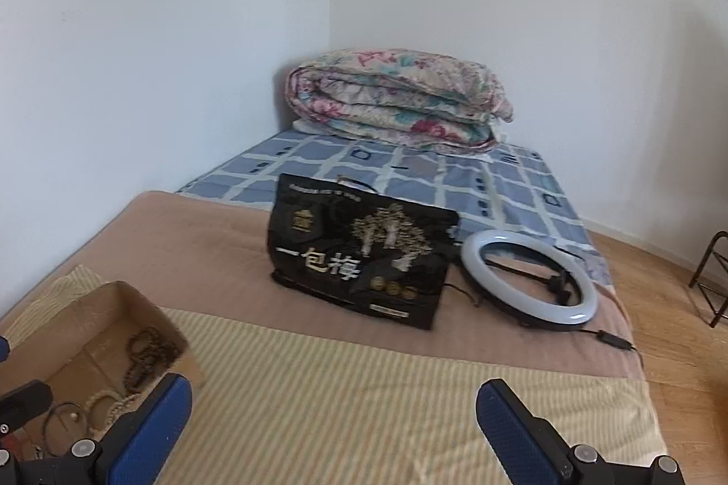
(1) In the real world, how wide is the black snack bag, in cm? Digits only.
Solution: 14.8
(2) Figure out the length of the black snack bag. Use cm. Digits only.
Solution: 23.2
(3) Tell me the distance from the viewpoint to the black snack bag. Use cm. Digits only.
Solution: 41.8
(4) Let me know the depth of the yellow-striped cotton sheet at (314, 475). Use cm. Digits only.
Solution: 27.4
